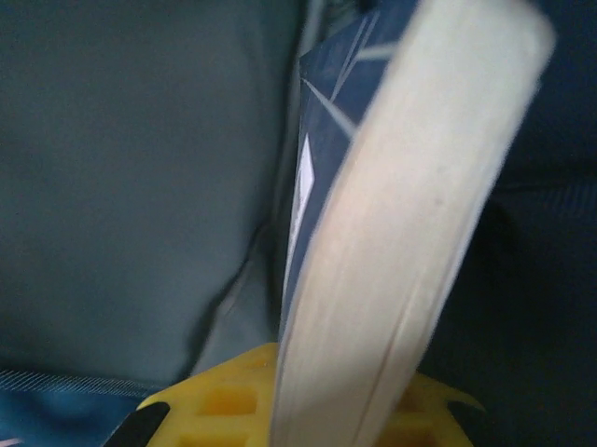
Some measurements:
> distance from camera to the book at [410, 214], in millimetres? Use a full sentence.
Along the camera's viewing axis, the book at [410, 214] is 45 mm out.
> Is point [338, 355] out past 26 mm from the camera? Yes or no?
yes
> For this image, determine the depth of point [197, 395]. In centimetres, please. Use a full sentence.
The range from the camera to point [197, 395] is 6.5 cm.
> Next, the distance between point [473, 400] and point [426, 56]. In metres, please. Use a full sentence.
The distance separating point [473, 400] and point [426, 56] is roughly 0.056 m.
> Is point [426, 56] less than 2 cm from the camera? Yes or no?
no
